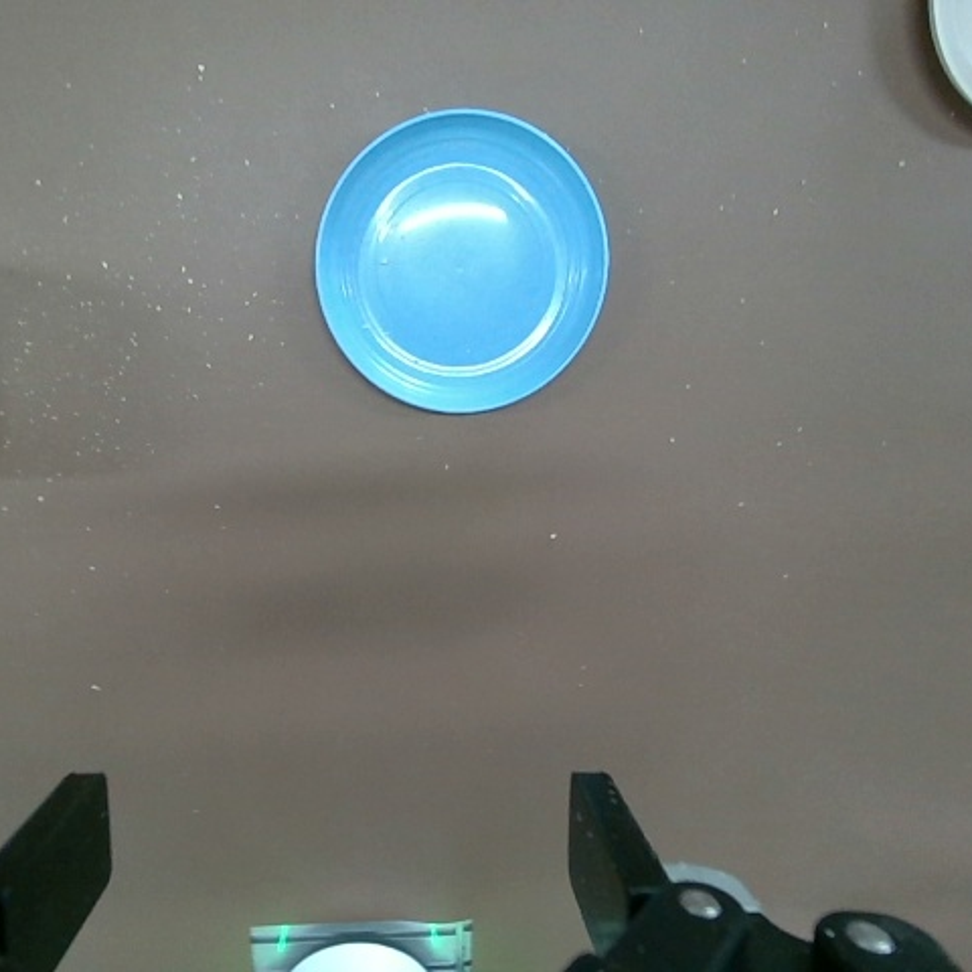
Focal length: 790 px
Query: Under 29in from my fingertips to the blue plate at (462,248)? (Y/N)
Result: Y
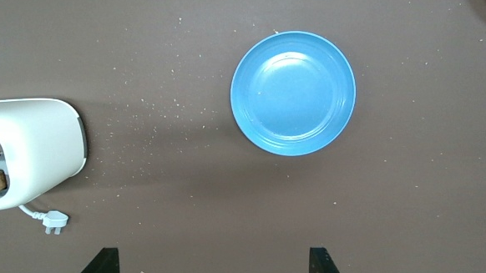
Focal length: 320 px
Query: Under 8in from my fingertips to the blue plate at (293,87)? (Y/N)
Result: N
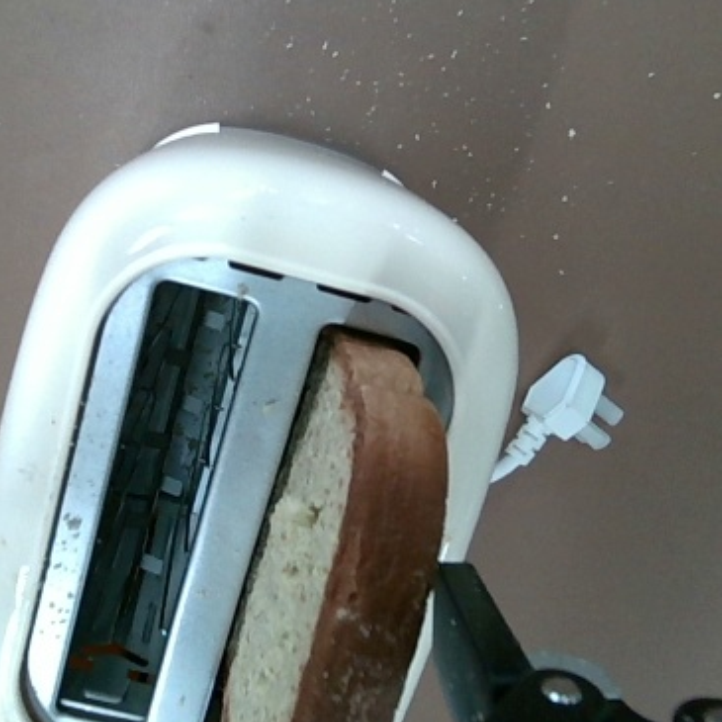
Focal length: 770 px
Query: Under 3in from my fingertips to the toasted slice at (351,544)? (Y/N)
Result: Y
